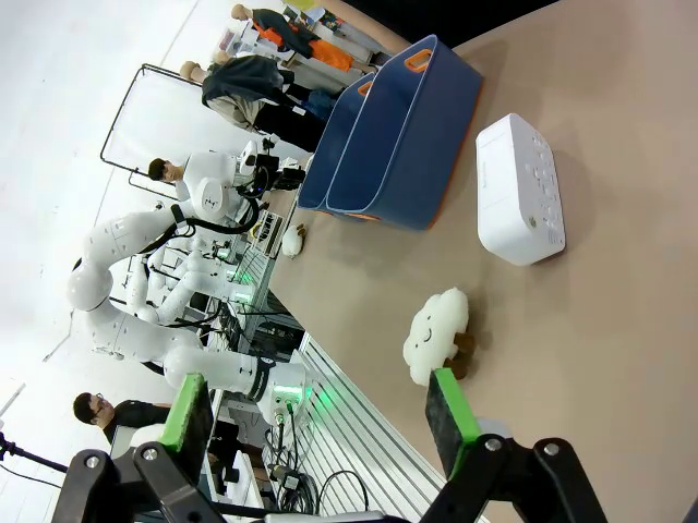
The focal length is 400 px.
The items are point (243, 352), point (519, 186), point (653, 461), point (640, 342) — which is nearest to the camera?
point (653, 461)

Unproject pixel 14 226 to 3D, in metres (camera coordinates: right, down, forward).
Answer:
(-4.037, -0.518, 3.505)

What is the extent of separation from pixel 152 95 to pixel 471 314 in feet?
12.146

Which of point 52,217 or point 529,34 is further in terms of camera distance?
point 52,217

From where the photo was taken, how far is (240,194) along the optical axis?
0.990 meters

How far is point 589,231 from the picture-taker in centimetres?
29.7

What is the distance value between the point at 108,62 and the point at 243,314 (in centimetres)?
372.9

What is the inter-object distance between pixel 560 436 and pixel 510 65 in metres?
0.457

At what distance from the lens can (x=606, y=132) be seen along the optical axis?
0.297m

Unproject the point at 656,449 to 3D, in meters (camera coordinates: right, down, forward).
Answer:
(0.205, 0.121, 0.186)

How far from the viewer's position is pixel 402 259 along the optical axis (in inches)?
22.21

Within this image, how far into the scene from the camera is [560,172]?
1.127 ft

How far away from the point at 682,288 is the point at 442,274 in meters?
0.289

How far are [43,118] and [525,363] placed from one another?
16.797ft

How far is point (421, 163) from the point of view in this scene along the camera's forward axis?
483mm

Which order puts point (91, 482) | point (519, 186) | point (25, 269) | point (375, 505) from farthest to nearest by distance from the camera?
point (25, 269) → point (375, 505) → point (519, 186) → point (91, 482)

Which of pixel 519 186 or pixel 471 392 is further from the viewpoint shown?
pixel 471 392

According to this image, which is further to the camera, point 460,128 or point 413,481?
point 413,481

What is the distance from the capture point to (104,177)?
13.046ft

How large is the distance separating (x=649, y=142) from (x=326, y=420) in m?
0.880

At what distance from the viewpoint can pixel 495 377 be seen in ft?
1.128

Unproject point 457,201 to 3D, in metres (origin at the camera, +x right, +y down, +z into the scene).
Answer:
(0.137, -0.087, 0.486)

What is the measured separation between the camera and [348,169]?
0.649 m
